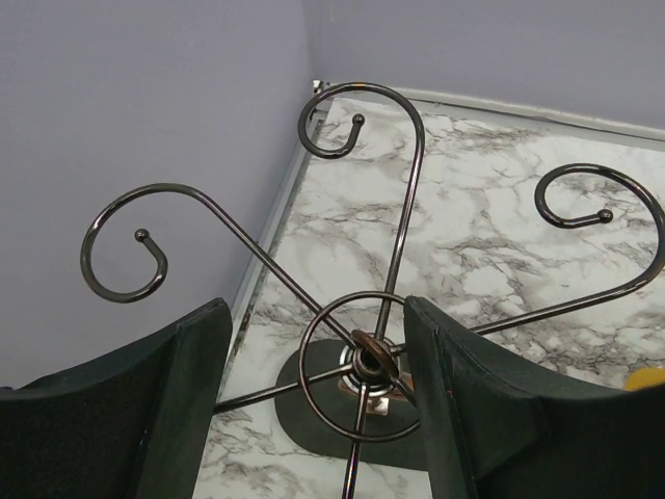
Depth of the point at x=95, y=186 from the viewer? -> Relative to the camera, the point at x=95, y=186 sits at a depth of 27.4 centimeters.
Depth of the point at x=277, y=470 from the viewer? -> Relative to the camera, the point at x=277, y=470 sits at a depth of 42.6 centimeters.
Depth of the point at x=550, y=389 from the viewer? -> Relative to the camera, the point at x=550, y=389 sits at a depth of 6.6 centimeters.
Depth of the point at x=178, y=97 from the viewer? -> Relative to the camera, the point at x=178, y=97 sits at a depth of 33.8 centimeters.
Depth of the point at x=496, y=361 from the viewer? -> Relative to the camera, the point at x=496, y=361 sits at a depth of 8.6 centimeters.
Depth of the point at x=630, y=109 from the viewer? -> Relative to the camera, the point at x=630, y=109 sits at a depth of 56.1 centimeters.
What distance separates the point at x=87, y=479 from the camera? -> The point at x=87, y=479 lies at roughly 6.5 centimeters from the camera.
What's the 3D distance the point at x=95, y=186 to the point at x=630, y=109? -> Taking depth into account, the point at x=95, y=186 and the point at x=630, y=109 are 65.9 centimeters apart.
